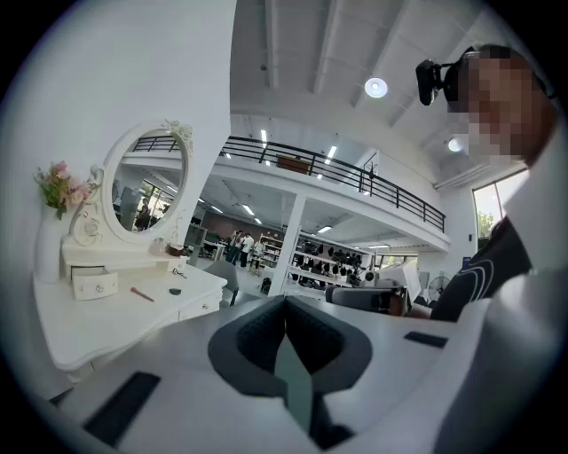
From where this photo was taken, how far away is the spot at [260, 254]? No need to be exact.
~16 feet
Tell me the distance between the spot at [358, 293] and the spot at [260, 254]. No need to be exact.
~16 feet
The spot at [358, 293] and the spot at [280, 183]: which is further from the camera?
The spot at [280, 183]
The spot at [368, 214] is how far from the camera? No need to be exact.
~10 feet
